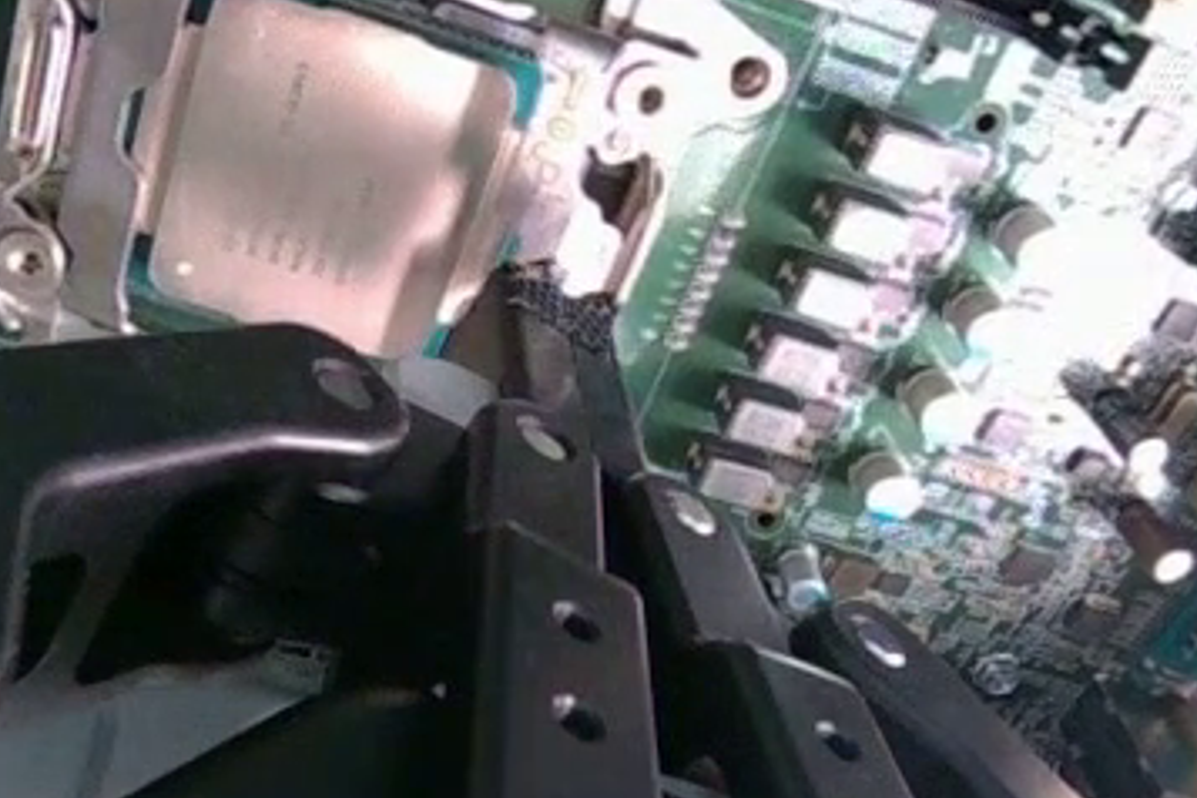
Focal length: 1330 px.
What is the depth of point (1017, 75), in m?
0.168
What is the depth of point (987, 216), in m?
0.178
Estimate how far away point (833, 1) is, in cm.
15.9
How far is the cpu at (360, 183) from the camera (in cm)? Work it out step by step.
Physical span ≈ 4.2 cm
Opposite edges: (169, 131), (496, 221)
Span in the image = √((496 - 169)² + (221 - 131)²) = 339 px
Distance from the camera = focal length · physical span / span in the image = 1330 · 4.2 / 339 = 16.5 cm
